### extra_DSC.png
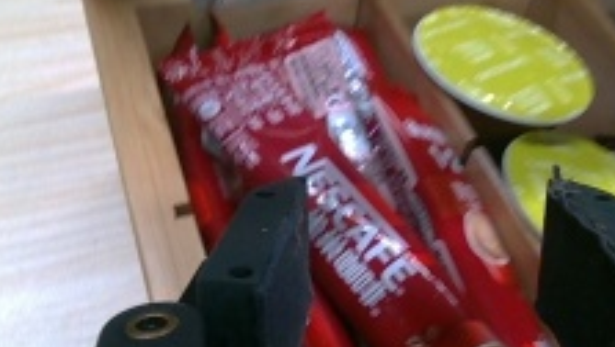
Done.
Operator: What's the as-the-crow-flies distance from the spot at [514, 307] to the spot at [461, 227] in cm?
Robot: 2.0
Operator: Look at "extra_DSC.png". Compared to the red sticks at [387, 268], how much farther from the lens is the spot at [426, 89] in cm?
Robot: 4.2
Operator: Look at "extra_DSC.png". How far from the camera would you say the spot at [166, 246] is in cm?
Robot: 12.2
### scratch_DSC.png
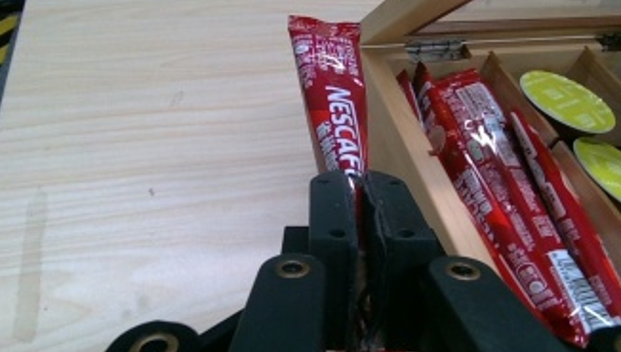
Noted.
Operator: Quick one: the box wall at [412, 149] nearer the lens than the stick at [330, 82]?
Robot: Nope.
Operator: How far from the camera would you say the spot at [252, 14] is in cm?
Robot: 37.0
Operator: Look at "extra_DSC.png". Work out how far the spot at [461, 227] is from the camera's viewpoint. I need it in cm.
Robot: 12.8
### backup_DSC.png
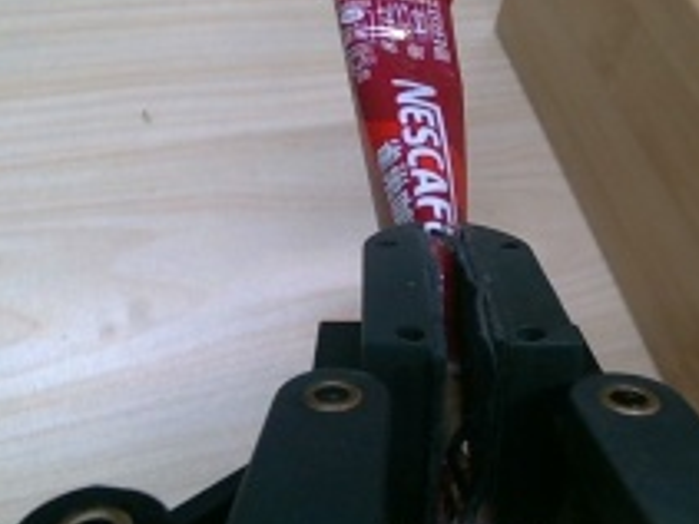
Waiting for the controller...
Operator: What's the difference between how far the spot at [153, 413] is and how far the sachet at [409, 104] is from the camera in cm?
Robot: 4.4
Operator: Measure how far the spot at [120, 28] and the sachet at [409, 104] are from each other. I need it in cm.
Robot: 15.3
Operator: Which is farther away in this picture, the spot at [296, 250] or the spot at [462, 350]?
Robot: spot at [296, 250]
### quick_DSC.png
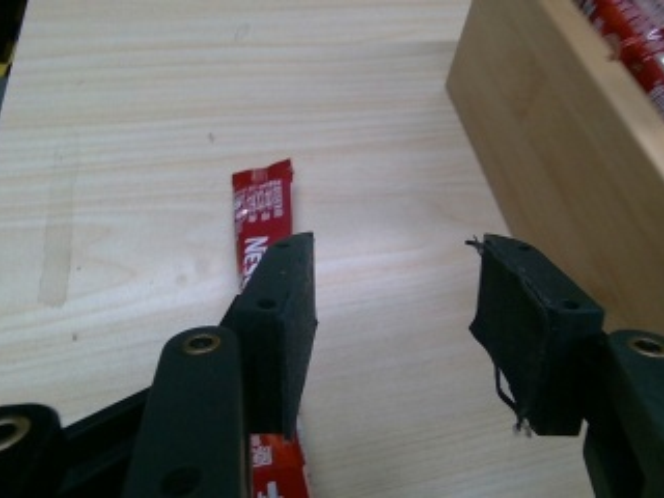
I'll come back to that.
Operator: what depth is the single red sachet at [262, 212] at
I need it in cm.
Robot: 17.6
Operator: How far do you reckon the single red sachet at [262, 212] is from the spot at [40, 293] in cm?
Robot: 8.3
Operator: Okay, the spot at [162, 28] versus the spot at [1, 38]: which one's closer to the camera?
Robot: spot at [162, 28]
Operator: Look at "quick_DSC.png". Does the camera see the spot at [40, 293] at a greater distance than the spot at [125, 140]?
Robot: Nope.
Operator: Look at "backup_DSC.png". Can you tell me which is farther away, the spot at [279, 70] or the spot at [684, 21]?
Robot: spot at [279, 70]
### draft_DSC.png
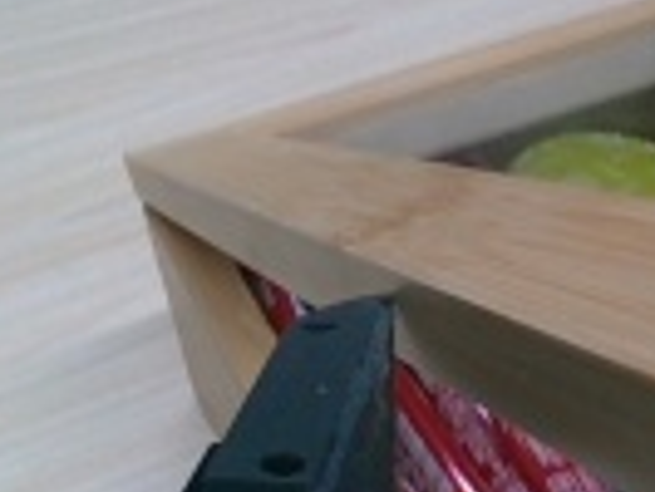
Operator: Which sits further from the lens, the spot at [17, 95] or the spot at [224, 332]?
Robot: spot at [17, 95]
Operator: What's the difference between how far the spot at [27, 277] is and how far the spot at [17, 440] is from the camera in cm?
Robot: 5.1
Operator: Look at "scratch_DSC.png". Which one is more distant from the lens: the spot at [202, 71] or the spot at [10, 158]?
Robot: spot at [202, 71]
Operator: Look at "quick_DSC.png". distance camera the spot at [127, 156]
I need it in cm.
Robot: 20.0
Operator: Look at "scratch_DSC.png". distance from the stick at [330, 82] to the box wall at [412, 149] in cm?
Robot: 6.9
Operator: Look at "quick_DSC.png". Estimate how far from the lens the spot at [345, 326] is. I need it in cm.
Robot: 16.4
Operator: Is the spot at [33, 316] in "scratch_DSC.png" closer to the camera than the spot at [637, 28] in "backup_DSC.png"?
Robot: Nope.
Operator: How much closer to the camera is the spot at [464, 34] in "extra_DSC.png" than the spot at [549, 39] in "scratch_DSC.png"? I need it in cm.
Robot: 7.9
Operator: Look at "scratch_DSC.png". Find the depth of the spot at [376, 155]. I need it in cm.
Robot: 22.3
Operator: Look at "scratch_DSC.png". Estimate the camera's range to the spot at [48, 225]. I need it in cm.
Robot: 22.5
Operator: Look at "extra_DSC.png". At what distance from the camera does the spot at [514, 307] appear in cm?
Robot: 12.2
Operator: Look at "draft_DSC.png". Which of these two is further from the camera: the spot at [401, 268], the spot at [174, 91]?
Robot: spot at [174, 91]
